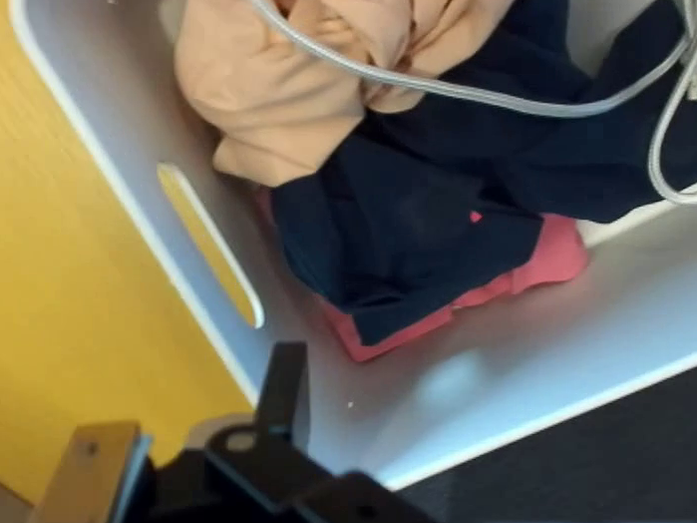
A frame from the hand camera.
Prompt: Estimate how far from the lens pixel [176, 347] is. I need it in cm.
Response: 53.2 cm

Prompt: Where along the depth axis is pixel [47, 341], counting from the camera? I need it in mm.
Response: 538 mm

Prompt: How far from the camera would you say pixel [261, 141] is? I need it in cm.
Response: 39.1 cm

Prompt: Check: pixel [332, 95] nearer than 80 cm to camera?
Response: yep

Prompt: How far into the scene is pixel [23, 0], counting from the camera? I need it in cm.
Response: 30.1 cm

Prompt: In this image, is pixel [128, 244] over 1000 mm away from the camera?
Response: nope

